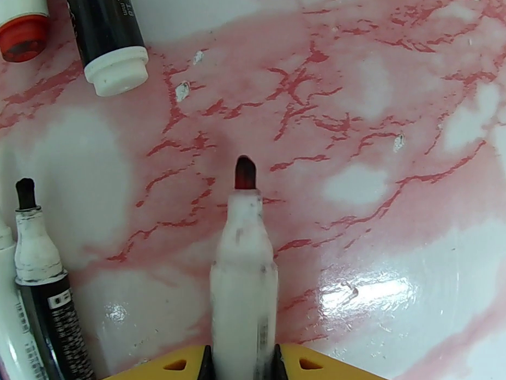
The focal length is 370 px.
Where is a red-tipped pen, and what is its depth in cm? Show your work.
Position in the image: (244, 272)
Endpoints: (210, 305), (277, 305)
Apparent size = 277 - 210 = 67 px
True size ≈ 1.5 cm
Distance = focal length · true size / apparent size = 370 · 1.5 / 67 = 8.3 cm
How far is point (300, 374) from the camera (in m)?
0.072
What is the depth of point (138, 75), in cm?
7.9
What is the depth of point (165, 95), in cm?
8.8
